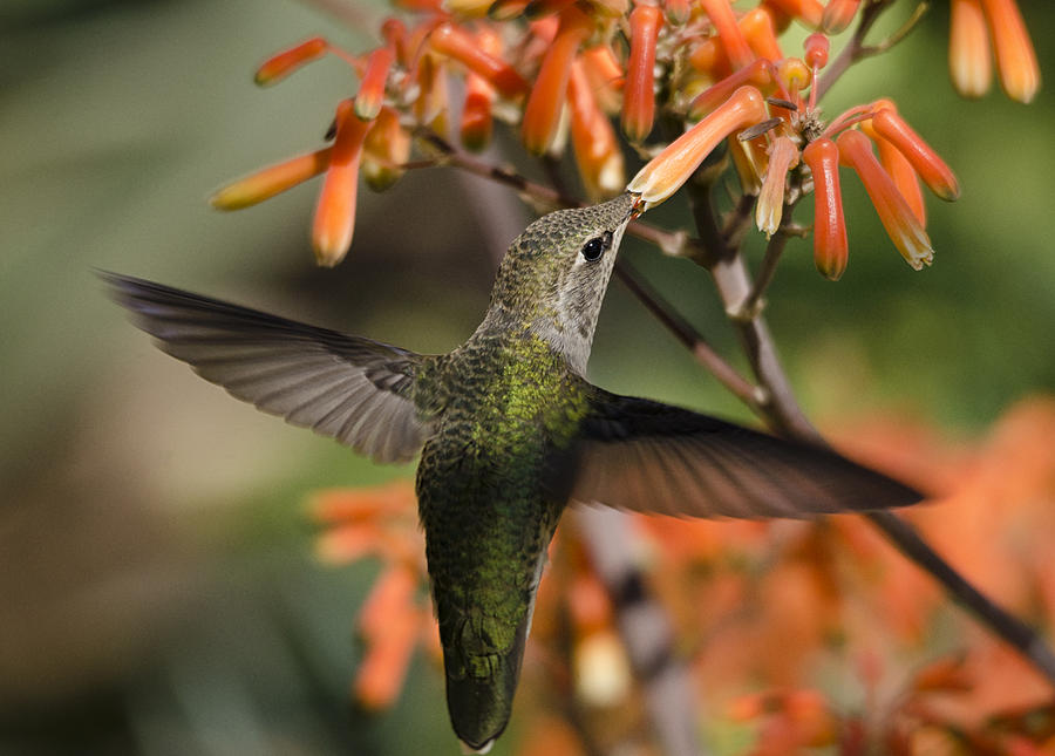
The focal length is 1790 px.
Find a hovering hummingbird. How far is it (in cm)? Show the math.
Location: (508, 434)
Opposite edges: (103, 276), (918, 498)
Size in the image = √((918 - 103)² + (498 - 276)²) = 845 px
Real size ≈ 12.4 cm
Distance from the camera = focal length · real size / size in the image = 1790 · 12.4 / 845 = 26.3 cm
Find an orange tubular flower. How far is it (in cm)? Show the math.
Location: (339, 189)
Opposite edges: (326, 266), (351, 101)
Size in the image = √((351 - 326)² + (266 - 101)²) = 167 px
Real size ≈ 2.4 cm
Distance from the camera = focal length · real size / size in the image = 1790 · 2.4 / 167 = 25.7 cm
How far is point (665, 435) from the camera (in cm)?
23.9
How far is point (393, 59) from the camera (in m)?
0.257
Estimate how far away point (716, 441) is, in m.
0.228
